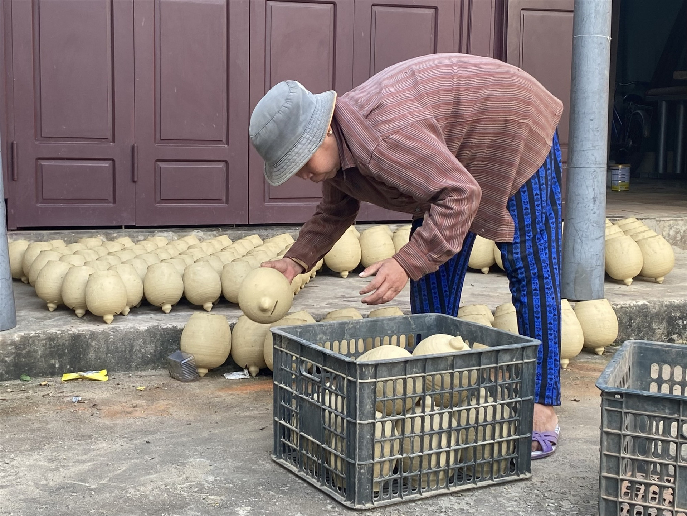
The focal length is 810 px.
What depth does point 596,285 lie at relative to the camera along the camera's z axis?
15.4ft

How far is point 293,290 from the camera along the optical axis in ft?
14.4

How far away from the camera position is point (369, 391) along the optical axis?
2.38m

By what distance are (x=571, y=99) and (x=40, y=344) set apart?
3.20 meters

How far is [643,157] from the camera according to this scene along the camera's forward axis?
15.1m

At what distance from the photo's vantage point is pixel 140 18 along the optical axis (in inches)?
231

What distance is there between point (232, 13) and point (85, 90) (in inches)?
48.4

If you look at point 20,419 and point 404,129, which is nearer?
point 404,129

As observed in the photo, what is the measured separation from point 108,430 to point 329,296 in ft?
5.94

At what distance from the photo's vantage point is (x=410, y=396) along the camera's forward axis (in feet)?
7.93

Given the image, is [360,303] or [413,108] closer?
[413,108]

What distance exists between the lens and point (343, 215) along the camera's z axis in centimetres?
318

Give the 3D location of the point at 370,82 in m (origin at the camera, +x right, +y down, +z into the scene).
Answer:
(0.09, -0.60, 2.77)

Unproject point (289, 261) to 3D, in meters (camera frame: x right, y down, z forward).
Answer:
(-0.22, 0.01, 3.24)

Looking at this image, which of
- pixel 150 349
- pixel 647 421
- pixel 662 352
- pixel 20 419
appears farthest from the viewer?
pixel 150 349

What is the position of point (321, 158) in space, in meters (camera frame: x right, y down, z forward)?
(-0.07, -0.32, 2.62)

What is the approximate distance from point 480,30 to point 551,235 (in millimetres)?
4040

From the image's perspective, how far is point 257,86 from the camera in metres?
6.21

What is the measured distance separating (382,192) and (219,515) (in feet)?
3.83

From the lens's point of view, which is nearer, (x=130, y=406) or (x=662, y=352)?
(x=662, y=352)

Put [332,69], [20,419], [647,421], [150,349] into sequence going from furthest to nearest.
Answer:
[332,69], [150,349], [20,419], [647,421]

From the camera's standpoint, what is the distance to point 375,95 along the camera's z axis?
104 inches

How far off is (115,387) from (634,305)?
292cm
